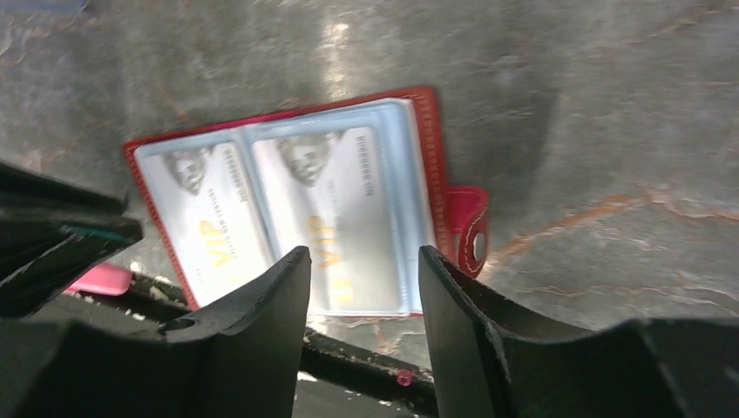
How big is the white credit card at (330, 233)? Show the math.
True size ≈ 8.8 cm
Opposite edges: (312, 134), (346, 313)
Apparent size = sqrt((346 - 312)^2 + (313 - 134)^2) = 182 px
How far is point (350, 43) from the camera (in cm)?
14.5
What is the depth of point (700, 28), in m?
0.12
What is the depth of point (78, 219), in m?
0.17
